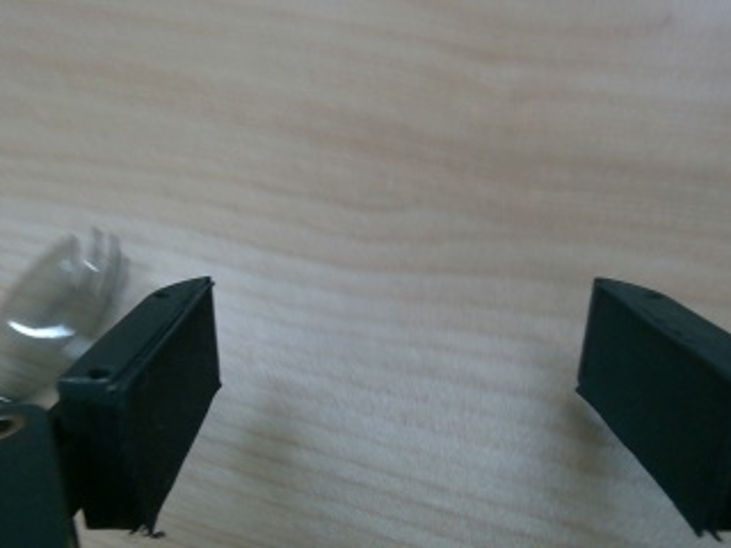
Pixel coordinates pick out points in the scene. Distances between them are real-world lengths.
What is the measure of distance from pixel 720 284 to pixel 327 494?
4.13 inches

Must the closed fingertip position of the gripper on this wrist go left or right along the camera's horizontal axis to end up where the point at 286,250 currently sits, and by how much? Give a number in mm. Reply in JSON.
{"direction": "left", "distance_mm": 28}

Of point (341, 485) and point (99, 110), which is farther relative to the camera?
point (99, 110)

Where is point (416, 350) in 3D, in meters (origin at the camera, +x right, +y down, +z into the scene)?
(0.012, 0.018, 0.120)

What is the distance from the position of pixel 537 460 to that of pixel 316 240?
0.076 m

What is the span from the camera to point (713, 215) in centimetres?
12.6

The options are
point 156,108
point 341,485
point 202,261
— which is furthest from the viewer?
point 156,108

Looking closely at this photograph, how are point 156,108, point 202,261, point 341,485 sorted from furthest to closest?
point 156,108 > point 202,261 > point 341,485

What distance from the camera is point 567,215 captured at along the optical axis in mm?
130

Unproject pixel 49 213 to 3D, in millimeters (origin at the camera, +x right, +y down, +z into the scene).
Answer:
(-93, -18, 144)

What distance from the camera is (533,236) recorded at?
129 mm

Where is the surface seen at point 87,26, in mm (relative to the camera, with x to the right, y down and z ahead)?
(-102, -91, 179)

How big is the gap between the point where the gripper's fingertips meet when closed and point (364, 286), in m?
0.018

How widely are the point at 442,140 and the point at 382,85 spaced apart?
0.028m

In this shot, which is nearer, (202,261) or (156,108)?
(202,261)

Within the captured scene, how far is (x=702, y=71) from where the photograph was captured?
0.145 m

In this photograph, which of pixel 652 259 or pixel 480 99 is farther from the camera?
pixel 480 99

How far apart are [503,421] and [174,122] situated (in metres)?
0.130

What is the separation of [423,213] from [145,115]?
96mm

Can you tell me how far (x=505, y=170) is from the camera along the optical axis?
0.139 metres

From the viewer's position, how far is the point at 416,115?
0.492 ft

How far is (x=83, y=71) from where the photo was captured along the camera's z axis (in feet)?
0.556

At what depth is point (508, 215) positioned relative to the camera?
133 mm

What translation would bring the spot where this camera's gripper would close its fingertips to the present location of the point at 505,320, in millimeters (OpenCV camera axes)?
(27, 5, 8)

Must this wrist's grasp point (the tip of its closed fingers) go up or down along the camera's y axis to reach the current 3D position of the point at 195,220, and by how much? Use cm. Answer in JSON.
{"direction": "up", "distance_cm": 2.2}

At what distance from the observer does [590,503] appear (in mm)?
104
